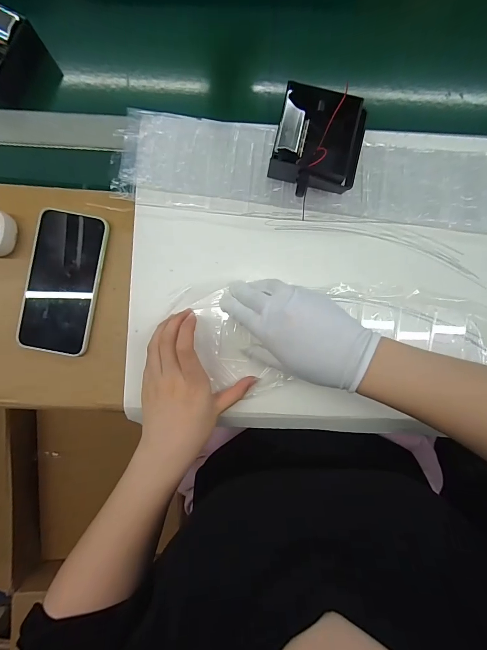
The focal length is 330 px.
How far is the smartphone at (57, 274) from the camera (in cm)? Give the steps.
Edges: (75, 212), (48, 353)
Physical span across the line of sight ≈ 15.9 cm
Span in the image = √((75 - 48)² + (353 - 212)²) = 144 px
Depth = focal length × physical span / span in the image = 330 × 15.9 / 144 = 36.4 cm
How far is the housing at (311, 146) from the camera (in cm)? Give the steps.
Edges: (326, 89), (303, 197)
Physical span across the line of sight ≈ 11.9 cm
Span in the image = √((326 - 303)² + (197 - 89)²) = 110 px
Depth = focal length × physical span / span in the image = 330 × 11.9 / 110 = 35.7 cm
